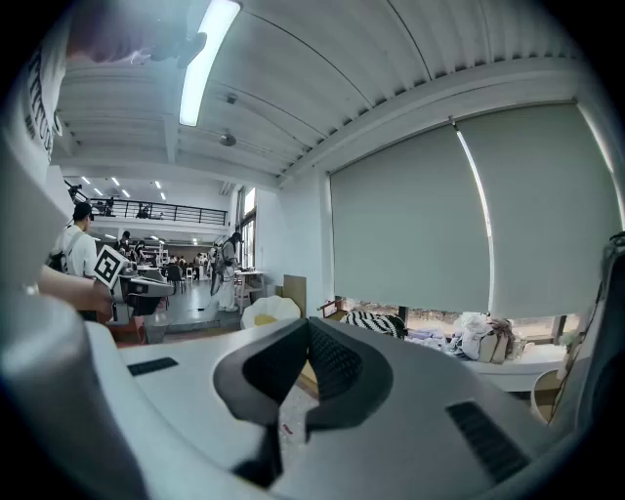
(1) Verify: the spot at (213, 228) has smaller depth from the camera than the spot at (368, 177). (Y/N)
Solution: N
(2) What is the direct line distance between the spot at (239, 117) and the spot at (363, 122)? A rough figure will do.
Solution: 1.4 meters
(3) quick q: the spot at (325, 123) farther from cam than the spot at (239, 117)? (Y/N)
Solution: Y
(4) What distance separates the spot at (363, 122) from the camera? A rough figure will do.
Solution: 1.3 meters
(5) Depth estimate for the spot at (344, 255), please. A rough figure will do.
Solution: 1.9 meters
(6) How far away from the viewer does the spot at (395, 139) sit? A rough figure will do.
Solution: 1.3 meters
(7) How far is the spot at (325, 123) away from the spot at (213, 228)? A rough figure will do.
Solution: 6.5 meters
